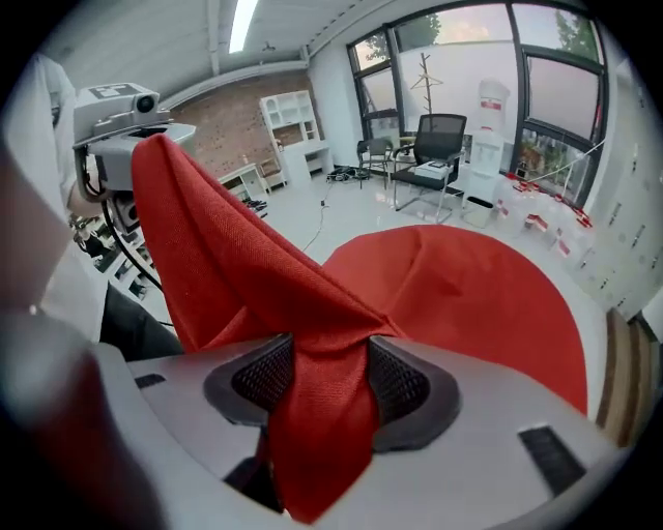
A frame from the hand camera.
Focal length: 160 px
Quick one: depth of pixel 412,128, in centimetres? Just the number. 175.3
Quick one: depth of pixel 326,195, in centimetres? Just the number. 221.7
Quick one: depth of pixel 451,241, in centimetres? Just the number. 25.0
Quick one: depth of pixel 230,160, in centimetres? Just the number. 238.6
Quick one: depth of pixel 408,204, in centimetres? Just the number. 159.1
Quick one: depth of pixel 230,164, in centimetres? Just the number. 241.7
